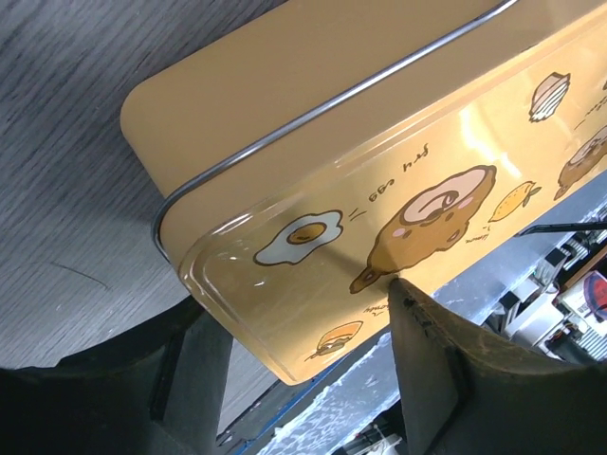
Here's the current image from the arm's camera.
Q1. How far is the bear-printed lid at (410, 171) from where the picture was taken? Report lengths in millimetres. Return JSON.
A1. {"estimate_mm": 97}

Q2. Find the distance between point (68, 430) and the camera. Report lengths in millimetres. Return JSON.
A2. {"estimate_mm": 55}

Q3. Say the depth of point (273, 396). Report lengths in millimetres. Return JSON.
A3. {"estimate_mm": 333}

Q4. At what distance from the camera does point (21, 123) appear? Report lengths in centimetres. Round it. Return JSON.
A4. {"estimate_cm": 9}

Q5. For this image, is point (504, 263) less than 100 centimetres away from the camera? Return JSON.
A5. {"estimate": true}

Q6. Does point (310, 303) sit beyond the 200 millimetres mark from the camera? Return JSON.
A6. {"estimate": false}

